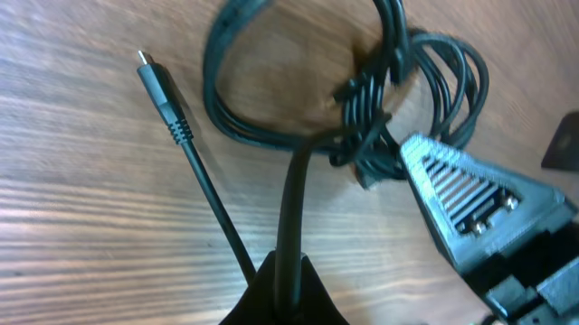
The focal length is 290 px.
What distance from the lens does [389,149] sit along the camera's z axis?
217 mm

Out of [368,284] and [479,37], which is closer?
[479,37]

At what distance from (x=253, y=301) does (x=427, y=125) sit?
10.29 inches

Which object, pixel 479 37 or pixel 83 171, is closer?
pixel 83 171

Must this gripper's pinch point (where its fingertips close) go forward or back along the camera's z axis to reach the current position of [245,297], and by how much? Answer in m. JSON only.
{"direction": "back", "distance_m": 0.031}

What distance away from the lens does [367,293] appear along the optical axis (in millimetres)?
348

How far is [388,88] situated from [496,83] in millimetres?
162

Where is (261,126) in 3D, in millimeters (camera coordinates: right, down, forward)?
(-18, -23, 186)

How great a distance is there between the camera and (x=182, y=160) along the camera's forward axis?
168 millimetres

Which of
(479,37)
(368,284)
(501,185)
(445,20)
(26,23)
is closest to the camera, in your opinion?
(26,23)

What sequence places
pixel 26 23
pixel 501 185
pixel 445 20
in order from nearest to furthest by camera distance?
pixel 26 23 → pixel 501 185 → pixel 445 20

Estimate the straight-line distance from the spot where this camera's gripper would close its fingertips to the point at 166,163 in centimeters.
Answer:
10.3

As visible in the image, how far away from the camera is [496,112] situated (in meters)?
0.331

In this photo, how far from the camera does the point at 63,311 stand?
0.168 metres

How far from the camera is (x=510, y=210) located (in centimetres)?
15.8

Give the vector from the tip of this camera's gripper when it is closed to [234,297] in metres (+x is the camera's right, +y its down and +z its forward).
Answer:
(-0.044, 0.074, 0.139)

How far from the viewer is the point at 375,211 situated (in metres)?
0.287

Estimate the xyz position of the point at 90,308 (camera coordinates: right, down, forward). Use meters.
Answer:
(-0.121, 0.088, 0.176)

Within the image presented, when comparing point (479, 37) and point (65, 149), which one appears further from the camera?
point (479, 37)

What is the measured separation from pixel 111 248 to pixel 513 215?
0.737 feet

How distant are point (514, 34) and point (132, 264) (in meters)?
0.386

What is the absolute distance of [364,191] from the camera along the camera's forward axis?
0.265 metres

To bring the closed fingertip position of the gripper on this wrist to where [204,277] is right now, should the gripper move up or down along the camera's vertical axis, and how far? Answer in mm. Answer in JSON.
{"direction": "down", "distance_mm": 49}

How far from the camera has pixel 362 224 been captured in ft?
0.932

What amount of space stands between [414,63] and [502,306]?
166mm

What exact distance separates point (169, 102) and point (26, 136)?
62 mm

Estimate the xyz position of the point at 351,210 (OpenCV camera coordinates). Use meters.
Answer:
(0.056, 0.043, 0.267)
